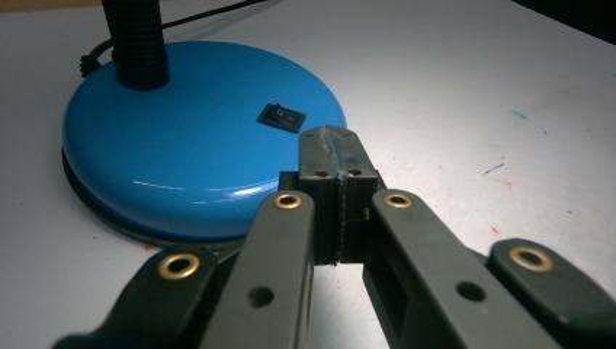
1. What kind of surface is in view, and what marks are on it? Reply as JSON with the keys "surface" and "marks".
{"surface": "pale, flat tabletop", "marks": "small red, blue and dark marks"}
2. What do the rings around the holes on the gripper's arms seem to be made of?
They seem to be made of a brass-coloured metal.
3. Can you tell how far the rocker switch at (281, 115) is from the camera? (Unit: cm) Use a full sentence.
The photo places the rocker switch at (281, 115) at a depth of 15.9 cm.
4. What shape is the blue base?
Round, with a domed top
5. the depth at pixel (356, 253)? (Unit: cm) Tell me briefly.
The photo places pixel (356, 253) at a depth of 8.5 cm.
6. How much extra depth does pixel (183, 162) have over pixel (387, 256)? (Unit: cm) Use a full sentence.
From the camera, pixel (183, 162) is more distant than pixel (387, 256) by 6.3 cm.
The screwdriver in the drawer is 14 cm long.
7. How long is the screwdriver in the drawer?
14 cm
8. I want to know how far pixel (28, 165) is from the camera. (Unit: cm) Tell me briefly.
The camera's distance to pixel (28, 165) comes out to 14.5 cm.
